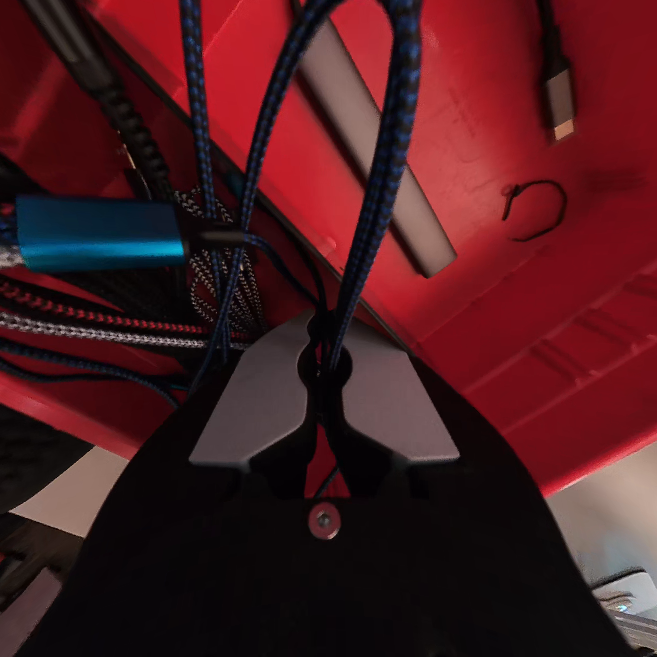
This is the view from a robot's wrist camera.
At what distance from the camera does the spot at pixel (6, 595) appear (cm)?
142.2
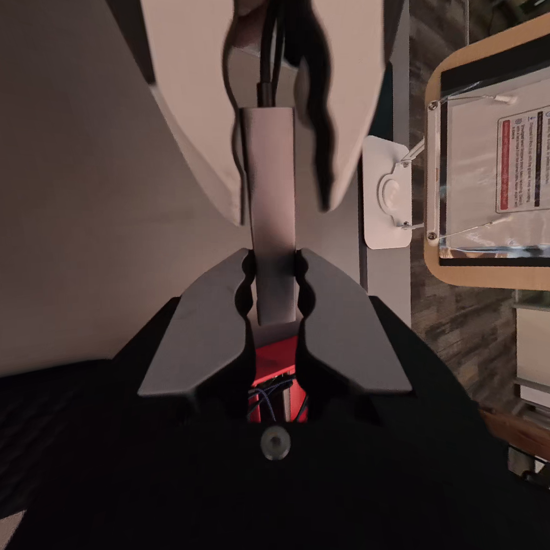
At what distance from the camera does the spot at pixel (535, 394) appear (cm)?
300.7
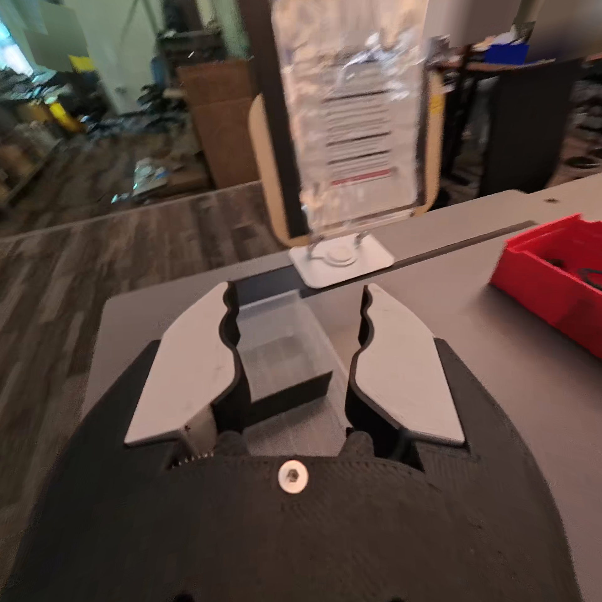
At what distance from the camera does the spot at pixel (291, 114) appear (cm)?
37.4
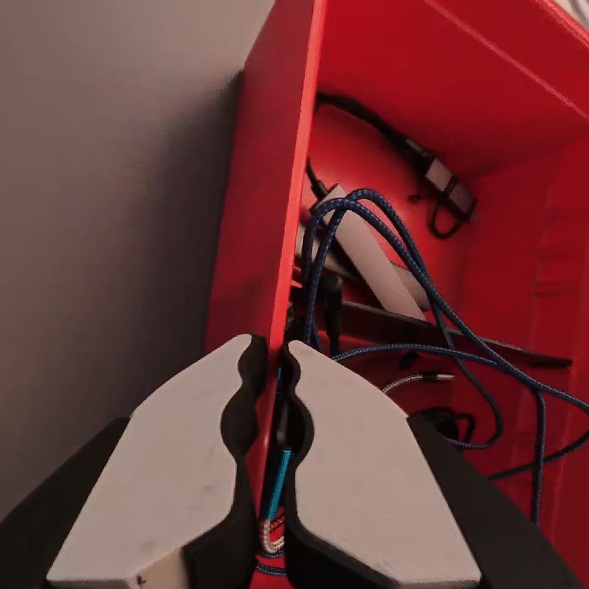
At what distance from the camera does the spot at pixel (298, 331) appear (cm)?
18.2
